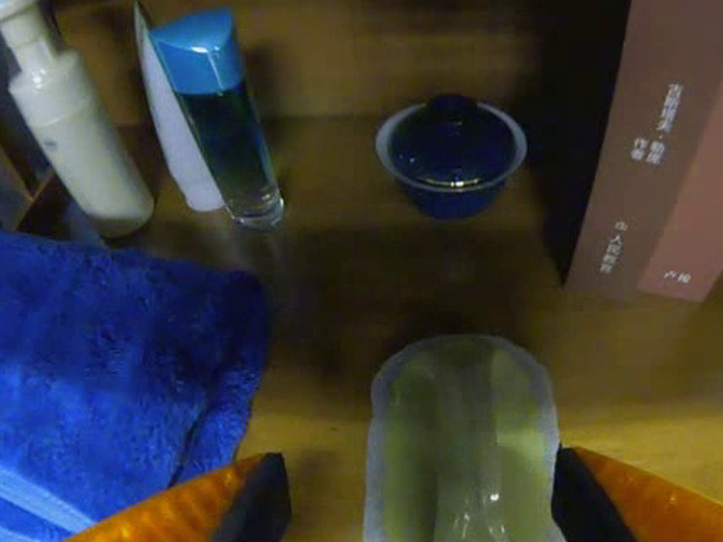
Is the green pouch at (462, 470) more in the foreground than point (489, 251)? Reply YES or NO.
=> YES
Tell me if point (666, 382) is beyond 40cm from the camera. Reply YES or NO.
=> NO
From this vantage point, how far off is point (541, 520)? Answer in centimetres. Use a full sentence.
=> Point (541, 520) sits 16.6cm from the camera.
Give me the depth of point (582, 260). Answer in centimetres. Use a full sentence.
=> Relative to the camera, point (582, 260) sits at a depth of 23.8cm.
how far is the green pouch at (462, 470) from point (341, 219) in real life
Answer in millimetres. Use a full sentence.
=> The segment joining point (341, 219) and the green pouch at (462, 470) has a length of 185mm.
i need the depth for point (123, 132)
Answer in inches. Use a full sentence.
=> Along the camera's viewing axis, point (123, 132) is 15.1in out.
